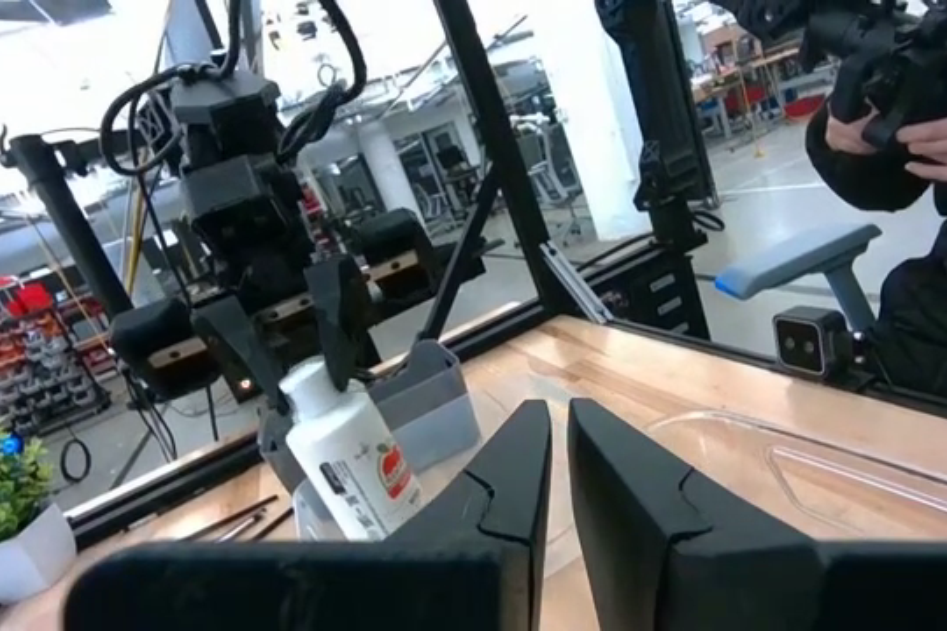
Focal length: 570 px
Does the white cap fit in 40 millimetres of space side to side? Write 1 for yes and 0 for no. 1
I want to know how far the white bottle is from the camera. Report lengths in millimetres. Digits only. 308
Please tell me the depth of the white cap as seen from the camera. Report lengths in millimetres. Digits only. 304
